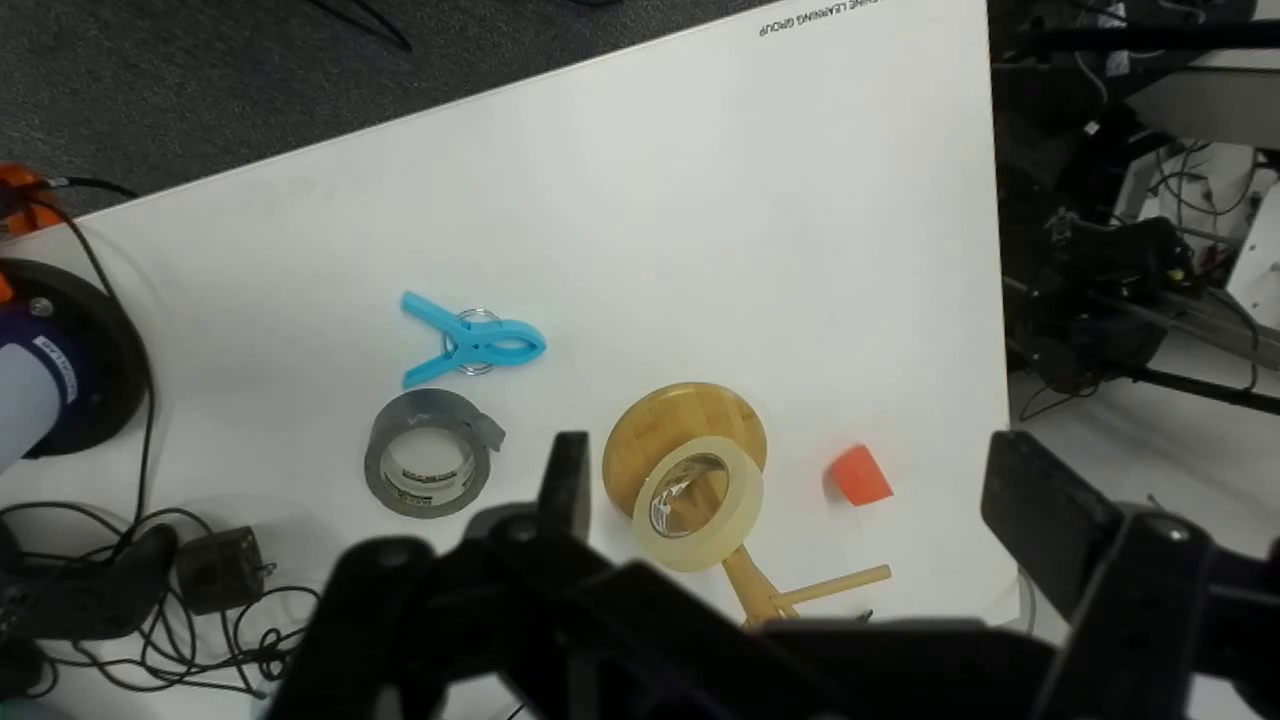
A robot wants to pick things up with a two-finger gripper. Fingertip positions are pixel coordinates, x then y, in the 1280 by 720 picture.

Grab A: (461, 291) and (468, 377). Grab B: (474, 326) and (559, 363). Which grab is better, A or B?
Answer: A

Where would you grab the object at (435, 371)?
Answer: [[476, 304], [483, 368]]

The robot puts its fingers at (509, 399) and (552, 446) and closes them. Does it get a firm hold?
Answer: No

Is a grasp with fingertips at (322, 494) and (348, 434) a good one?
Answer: No

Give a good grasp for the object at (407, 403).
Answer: [[357, 445], [402, 447]]

